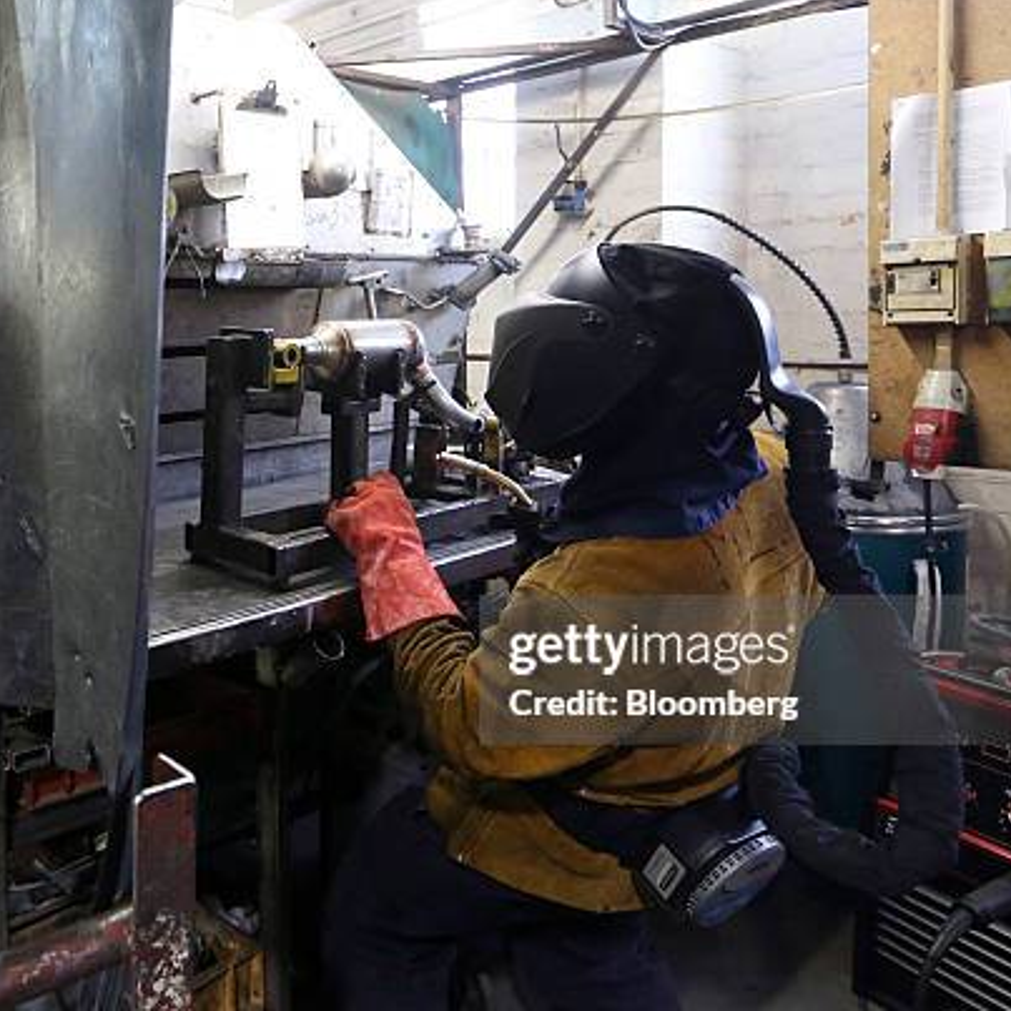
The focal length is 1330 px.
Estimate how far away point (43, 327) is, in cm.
132.7
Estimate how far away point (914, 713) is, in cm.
151.7
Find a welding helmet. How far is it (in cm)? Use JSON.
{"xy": [623, 349], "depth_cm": 149.1}
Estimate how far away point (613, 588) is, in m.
1.482
